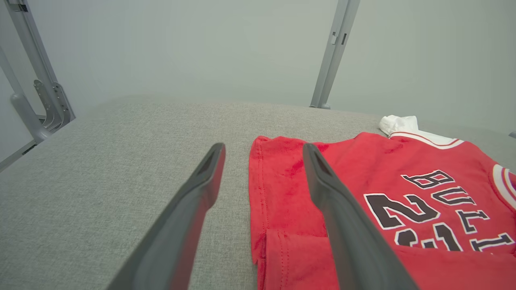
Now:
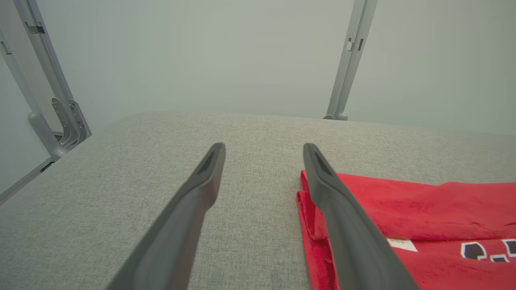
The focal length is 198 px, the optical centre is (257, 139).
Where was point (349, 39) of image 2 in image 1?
[333, 33]
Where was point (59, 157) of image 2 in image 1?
[42, 139]
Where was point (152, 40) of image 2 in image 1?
[141, 24]
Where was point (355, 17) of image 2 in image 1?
[339, 11]
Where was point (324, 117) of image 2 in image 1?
[308, 106]
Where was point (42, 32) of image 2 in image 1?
[25, 10]
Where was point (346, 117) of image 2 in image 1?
[328, 107]
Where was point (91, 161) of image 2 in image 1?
[85, 136]
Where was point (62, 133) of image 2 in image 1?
[45, 116]
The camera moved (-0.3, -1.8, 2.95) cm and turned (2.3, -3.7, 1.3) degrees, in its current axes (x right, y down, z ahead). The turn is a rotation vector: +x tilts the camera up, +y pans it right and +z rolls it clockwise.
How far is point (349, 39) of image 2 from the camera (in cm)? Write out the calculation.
In image 1: (333, 33)
Lens distortion: small
Without the rotation = (333, 33) rotated by (-2.3, 3.7, -1.3) degrees = (344, 39)
Parallax in x = 344 − 349 = -5 px, too small to triangulate
Depth ≈ 60.6 cm
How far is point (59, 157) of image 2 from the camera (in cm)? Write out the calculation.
In image 1: (42, 139)
Lens distortion: too large to triangulate
Depth ≈ 69.7 cm
